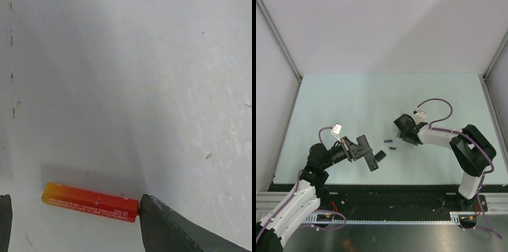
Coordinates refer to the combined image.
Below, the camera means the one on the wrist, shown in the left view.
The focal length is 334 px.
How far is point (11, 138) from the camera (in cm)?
15.6
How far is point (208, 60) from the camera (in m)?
0.131
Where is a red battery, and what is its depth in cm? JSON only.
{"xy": [89, 202], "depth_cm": 15.0}
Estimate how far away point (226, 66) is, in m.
0.130
